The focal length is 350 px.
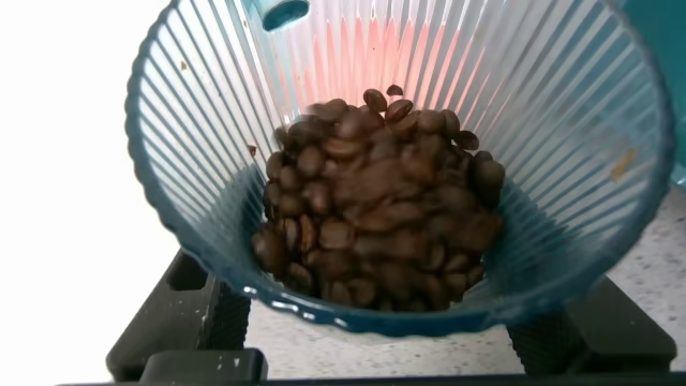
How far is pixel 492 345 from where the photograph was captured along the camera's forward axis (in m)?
0.240

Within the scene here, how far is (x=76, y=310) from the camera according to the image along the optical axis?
522 mm

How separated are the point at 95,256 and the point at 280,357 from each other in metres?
0.293

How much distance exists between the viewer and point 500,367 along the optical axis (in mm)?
234

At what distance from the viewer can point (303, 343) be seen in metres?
0.365

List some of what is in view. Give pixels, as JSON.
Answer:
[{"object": "solid", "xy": [375, 231]}, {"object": "cup", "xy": [397, 161]}]

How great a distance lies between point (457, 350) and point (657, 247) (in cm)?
14.0

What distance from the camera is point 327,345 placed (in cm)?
34.3

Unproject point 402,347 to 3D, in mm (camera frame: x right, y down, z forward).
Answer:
(55, 130, 287)

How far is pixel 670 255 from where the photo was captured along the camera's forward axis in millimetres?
188

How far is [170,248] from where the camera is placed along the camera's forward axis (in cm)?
49.7

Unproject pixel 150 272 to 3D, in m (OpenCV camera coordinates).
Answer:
(-0.279, 0.122, 0.518)

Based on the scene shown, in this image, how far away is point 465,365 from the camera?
249 millimetres
